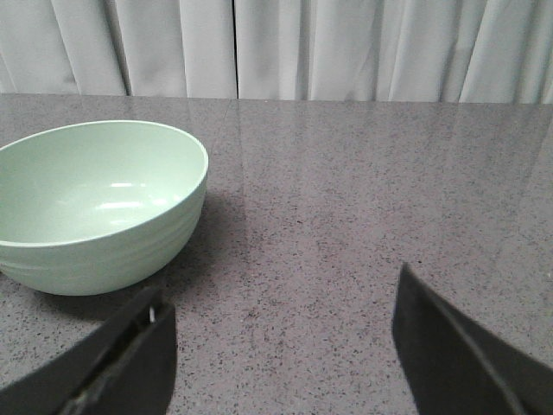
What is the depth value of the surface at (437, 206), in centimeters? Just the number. 48.3
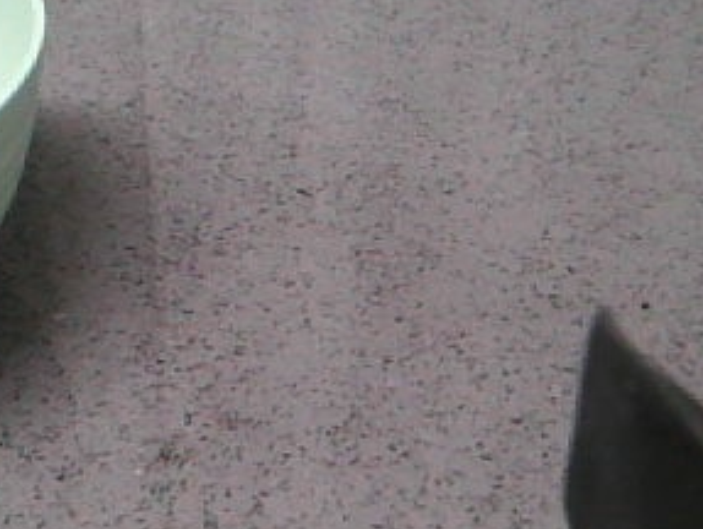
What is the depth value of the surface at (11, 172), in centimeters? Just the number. 35.0
